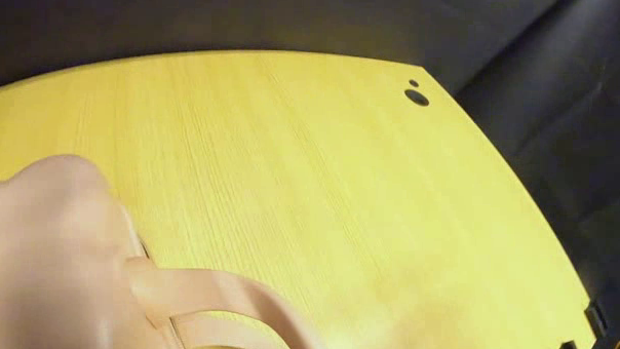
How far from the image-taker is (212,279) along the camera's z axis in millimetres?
121

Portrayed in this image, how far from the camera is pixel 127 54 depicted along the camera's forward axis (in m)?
0.39

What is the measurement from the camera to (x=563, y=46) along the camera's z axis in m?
0.65

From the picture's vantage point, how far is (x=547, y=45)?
675 mm
